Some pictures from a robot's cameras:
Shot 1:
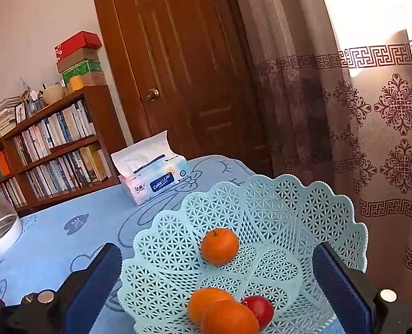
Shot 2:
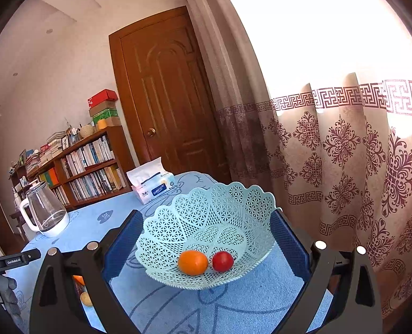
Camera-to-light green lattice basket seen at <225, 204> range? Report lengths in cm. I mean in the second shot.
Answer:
30.4 cm.
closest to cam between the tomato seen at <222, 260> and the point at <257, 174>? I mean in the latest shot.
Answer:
The tomato seen at <222, 260>.
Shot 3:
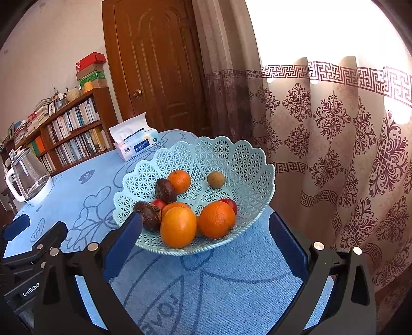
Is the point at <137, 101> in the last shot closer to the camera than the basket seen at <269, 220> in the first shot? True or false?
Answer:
False.
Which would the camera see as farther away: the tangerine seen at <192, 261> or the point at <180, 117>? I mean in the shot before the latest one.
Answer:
The point at <180, 117>.
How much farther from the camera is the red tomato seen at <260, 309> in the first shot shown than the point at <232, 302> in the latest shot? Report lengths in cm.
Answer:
4.9 cm.
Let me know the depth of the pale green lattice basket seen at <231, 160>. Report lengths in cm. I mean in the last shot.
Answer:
26.2 cm.
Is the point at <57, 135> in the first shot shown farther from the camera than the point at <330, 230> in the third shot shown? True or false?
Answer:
True.
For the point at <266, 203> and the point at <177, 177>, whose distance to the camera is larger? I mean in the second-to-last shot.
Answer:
The point at <177, 177>.
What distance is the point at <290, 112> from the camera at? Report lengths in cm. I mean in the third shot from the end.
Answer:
88.1 cm.
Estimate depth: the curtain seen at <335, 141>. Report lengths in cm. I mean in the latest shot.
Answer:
33.9 cm.
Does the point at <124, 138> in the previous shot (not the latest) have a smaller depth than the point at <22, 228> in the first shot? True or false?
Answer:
False.
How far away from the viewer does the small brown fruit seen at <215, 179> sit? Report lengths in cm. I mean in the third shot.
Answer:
23.9 cm.
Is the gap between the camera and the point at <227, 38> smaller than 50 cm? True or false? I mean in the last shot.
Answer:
False.
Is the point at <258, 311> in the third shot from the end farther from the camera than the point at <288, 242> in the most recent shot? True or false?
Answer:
True.
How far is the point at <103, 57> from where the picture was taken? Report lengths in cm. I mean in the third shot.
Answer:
89.7 cm.
